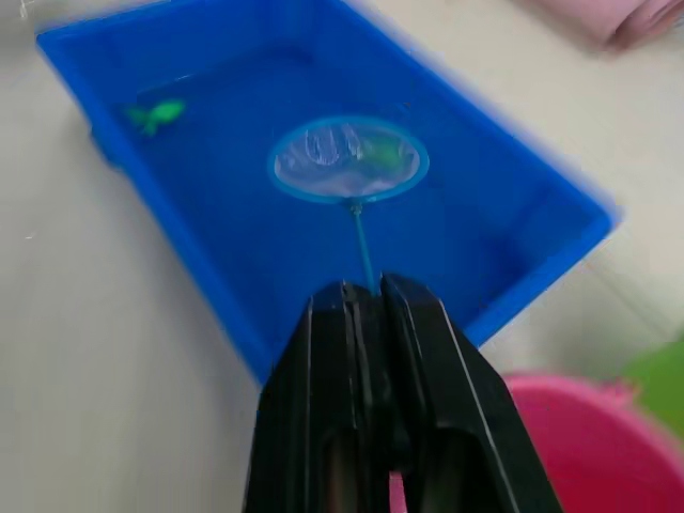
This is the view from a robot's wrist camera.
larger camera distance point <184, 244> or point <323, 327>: Point <184, 244>.
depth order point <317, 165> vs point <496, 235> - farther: Point <496, 235>.
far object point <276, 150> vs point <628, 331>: Point <628, 331>.
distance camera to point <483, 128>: 0.238m.
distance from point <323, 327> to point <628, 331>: 0.259m.
